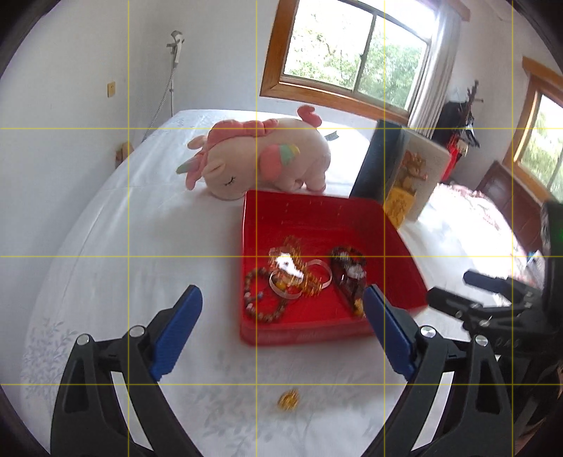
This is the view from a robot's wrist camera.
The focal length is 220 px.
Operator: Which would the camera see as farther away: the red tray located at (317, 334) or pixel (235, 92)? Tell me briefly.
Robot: The farther one is pixel (235, 92).
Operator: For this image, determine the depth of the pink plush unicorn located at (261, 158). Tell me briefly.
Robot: Close to 36.6 cm.
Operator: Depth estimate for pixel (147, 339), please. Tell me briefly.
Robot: 6.5 cm or so.
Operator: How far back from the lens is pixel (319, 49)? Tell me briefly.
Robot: 132.4 cm from the camera.
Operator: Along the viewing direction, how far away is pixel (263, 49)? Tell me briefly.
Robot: Roughly 121.7 cm.
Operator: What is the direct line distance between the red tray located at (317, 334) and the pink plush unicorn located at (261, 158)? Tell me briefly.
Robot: I get 29.4 cm.
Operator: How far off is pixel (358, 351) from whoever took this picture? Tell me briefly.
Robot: 24.1 cm, roughly.
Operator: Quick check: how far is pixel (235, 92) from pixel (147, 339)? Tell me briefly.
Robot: Approximately 181.5 cm.
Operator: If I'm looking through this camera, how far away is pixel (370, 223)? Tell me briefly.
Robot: About 40.2 cm from the camera.
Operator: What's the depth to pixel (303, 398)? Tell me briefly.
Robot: Roughly 19.0 cm.
